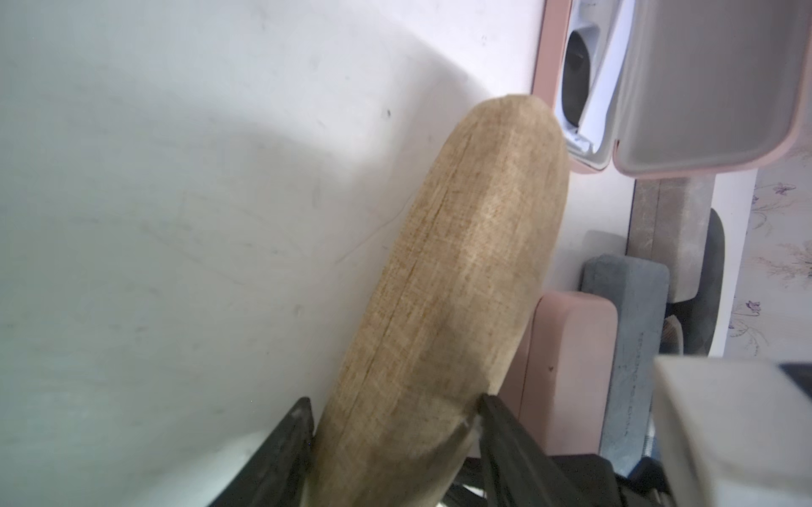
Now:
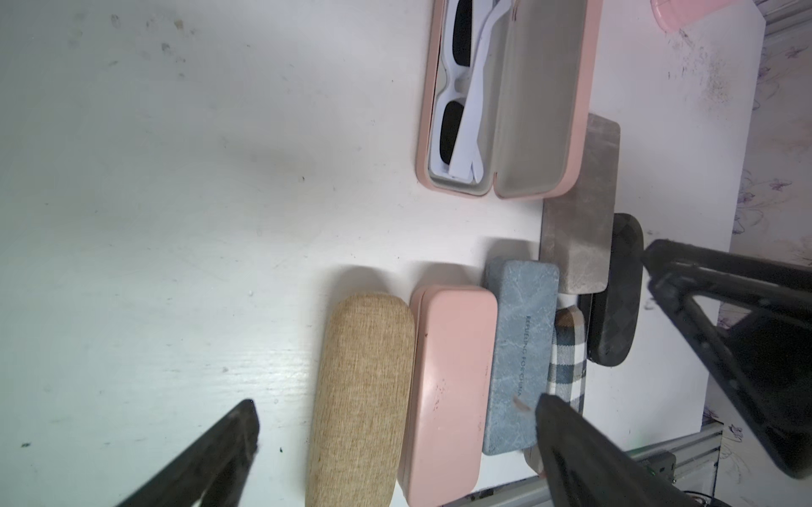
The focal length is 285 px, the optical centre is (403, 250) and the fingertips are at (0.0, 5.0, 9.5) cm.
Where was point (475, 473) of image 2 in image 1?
out of view
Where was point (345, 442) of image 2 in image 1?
out of view
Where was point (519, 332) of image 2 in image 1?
[632, 354]
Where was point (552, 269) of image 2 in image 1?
[664, 272]
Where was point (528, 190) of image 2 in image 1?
[677, 164]
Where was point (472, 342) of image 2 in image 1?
[594, 372]
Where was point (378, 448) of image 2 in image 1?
out of view
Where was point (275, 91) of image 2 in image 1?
out of view
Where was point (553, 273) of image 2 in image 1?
[665, 278]
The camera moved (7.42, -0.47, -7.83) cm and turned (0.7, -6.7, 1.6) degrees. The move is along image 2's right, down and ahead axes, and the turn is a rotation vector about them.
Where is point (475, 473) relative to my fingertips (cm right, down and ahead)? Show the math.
In image 1: out of view, so can't triangulate
Estimated depth ≈ 23.7 cm
Right of the camera ≈ 6.0 cm
Down from the camera ≈ 17.5 cm
Offset = (right, down, depth) − fingertips = (6.0, 17.5, 23.7) − (0.0, 5.0, 9.5) = (6.0, 12.5, 14.2) cm
Would the fingertips close on that exact spot? no
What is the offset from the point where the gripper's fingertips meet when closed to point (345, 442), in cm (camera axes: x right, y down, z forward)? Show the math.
In image 1: out of view, so can't triangulate
Estimated depth ≈ 18.0 cm
Right of the camera ≈ -3.6 cm
Down from the camera ≈ 11.4 cm
Offset = (right, down, depth) − fingertips = (-3.6, 11.4, 18.0) − (0.0, 5.0, 9.5) = (-3.6, 6.4, 8.5) cm
Would the fingertips close on that exact spot? no
